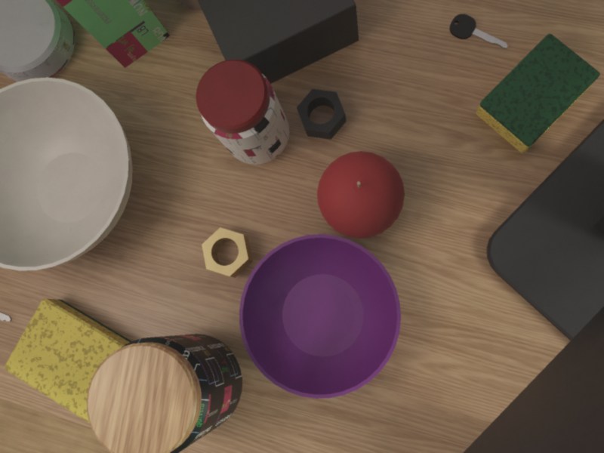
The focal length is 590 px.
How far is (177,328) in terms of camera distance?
1.762ft

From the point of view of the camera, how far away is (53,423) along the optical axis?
1.173m

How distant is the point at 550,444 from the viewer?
28.4cm

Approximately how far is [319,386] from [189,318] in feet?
0.444

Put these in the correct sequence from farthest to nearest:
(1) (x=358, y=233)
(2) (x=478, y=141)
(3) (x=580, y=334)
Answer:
(2) (x=478, y=141), (1) (x=358, y=233), (3) (x=580, y=334)

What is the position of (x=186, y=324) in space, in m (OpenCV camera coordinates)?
(-0.105, 0.089, 0.537)

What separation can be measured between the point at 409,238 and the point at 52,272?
0.335m

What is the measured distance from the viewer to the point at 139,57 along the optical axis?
1.909 feet

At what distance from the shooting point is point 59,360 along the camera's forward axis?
0.516 m

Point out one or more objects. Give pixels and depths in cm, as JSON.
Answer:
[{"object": "key", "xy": [470, 29], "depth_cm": 54.1}, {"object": "sponge", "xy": [63, 353], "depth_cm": 51.7}, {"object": "bowl", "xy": [319, 315], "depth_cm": 51.8}]

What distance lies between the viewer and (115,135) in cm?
54.1

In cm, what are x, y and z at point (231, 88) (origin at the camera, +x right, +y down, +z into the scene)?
(-5.4, -10.6, 45.5)

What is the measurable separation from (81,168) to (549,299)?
0.439m

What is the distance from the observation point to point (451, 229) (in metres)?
0.519

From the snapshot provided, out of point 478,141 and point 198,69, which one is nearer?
point 478,141

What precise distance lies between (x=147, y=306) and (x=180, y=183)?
118mm

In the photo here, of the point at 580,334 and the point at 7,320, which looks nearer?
the point at 580,334

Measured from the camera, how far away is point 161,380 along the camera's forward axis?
0.401 meters
